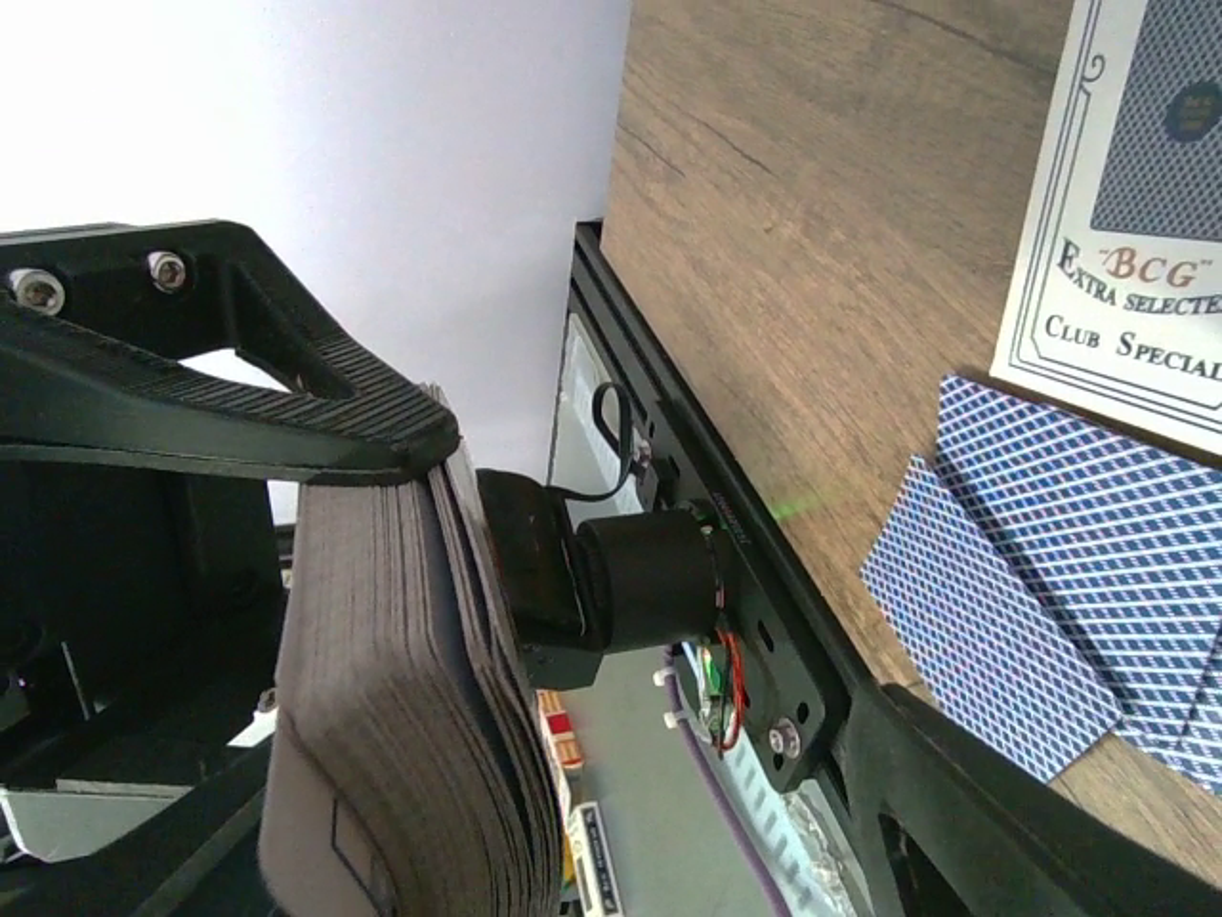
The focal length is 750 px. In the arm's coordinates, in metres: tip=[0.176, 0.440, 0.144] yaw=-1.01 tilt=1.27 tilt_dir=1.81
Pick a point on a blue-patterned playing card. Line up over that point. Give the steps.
Blue-patterned playing card: pixel (1003, 673)
Spot straight below the gripper: right of the image
Offset right in the image: about -0.066 m
Offset up in the image: about -0.037 m
Image right, in the arm's axes = (cos(yaw), sin(yaw)) = (cos(-1.01), sin(-1.01)) = (0.532, -0.847)
Image up, in the arm's axes = (-sin(yaw), cos(yaw)) = (0.847, 0.532)
Move = offset right * image right + offset up * image up = -0.066 * (0.532, -0.847) + (-0.037) * (0.847, 0.532) = (-0.066, 0.036) m
Goal = tip + move = (0.176, 0.440) + (-0.066, 0.036) = (0.110, 0.476) m
Length of the move = sqrt((-0.066)^2 + 0.036^2) = 0.075 m
Lined up already (within 0.02 m)? 0.075 >= 0.02, so no
